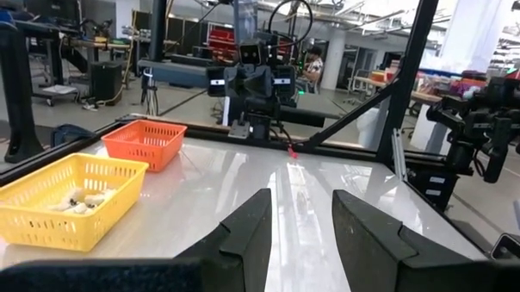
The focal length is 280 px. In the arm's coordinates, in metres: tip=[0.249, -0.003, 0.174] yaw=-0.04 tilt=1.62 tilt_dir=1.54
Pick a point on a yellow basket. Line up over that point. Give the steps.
Yellow basket: pixel (35, 226)
Going straight down, the gripper lands: below the image
Error right in the image ≈ -0.241 m
Error up in the image ≈ 0.148 m
Image right, in the arm's axes = (cos(yaw), sin(yaw)) = (cos(-0.04), sin(-0.04)) = (0.999, -0.040)
Image up, in the arm's axes = (-sin(yaw), cos(yaw)) = (0.040, 0.999)
Move = error right · image right + error up · image up = -0.241 · (0.999, -0.040) + 0.148 · (0.040, 0.999) = (-0.235, 0.157) m
Goal = tip + move = (0.249, -0.003) + (-0.235, 0.157) = (0.014, 0.154) m
Distance to move = √((-0.235)² + 0.157²) = 0.283 m
Lined up before the move (within 0.02 m)? 0.283 ≥ 0.02, so no
